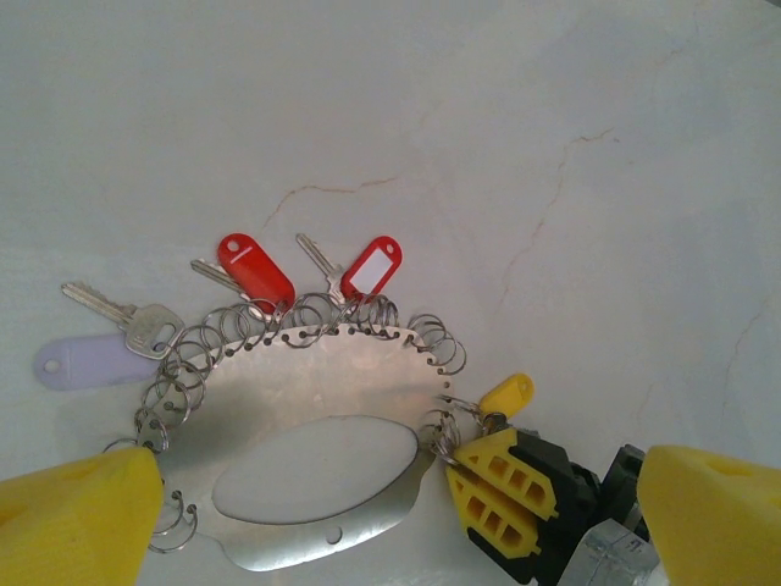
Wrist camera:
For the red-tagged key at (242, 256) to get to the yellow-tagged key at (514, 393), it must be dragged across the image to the right.
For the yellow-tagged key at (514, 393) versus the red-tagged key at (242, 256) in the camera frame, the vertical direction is down.
